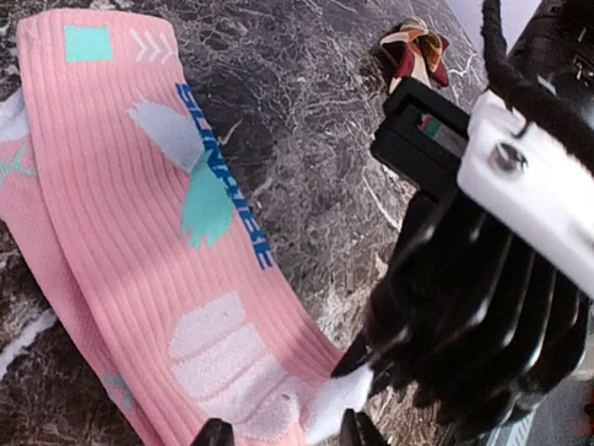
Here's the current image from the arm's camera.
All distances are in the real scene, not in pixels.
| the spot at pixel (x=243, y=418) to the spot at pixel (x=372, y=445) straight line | 76 mm |
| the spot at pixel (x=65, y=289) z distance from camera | 133 mm |
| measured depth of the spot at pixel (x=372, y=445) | 73 mm |
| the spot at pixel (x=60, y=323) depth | 134 mm |
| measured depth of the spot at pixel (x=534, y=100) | 67 mm |
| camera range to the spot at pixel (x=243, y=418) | 136 mm |
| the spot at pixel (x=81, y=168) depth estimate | 147 mm |
